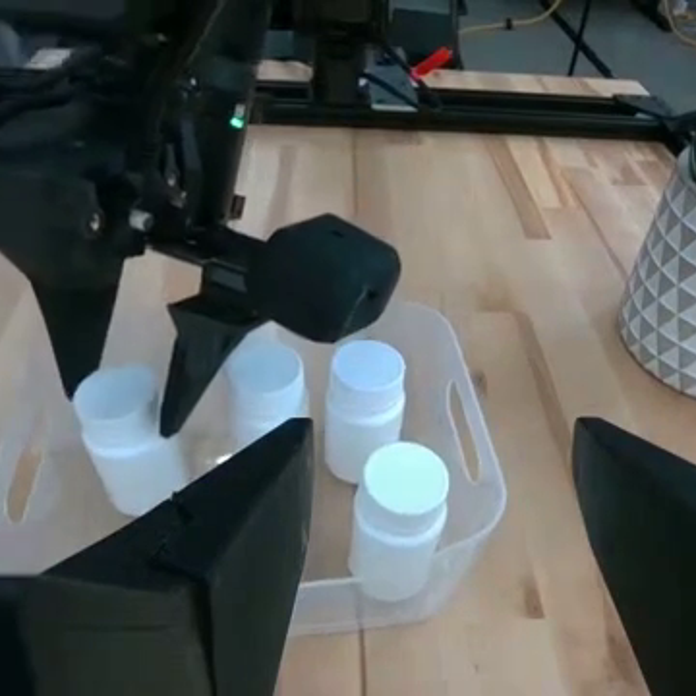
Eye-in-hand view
Q1. hey, in this photo is the bottle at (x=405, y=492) on the left or right side of the basket at (x=22, y=542)?
A1. right

Q2. Is the bottle narrower than a width of 50 millimeters?
A2. yes

